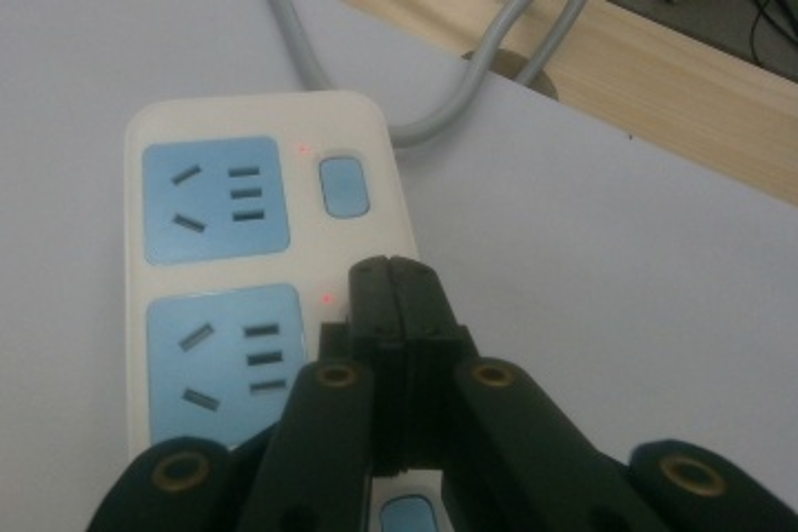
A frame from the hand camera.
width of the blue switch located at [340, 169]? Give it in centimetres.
Width-wise, the blue switch located at [340, 169] comes in at 1.1 centimeters.

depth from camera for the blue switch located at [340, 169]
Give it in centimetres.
Seen from the camera, the blue switch located at [340, 169] lies at a depth of 12.8 centimeters.

